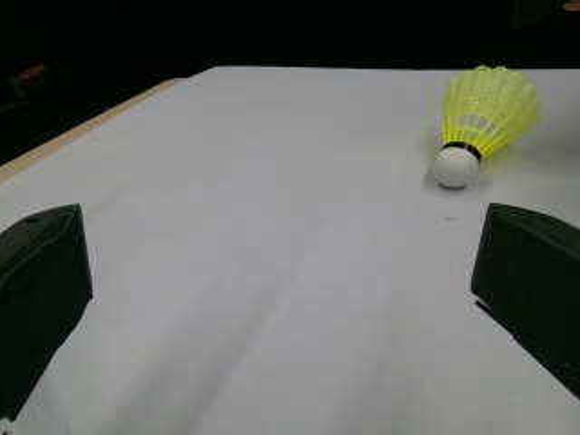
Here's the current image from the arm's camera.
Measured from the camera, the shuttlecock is 26.2cm away.
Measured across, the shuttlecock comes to 6.9cm.
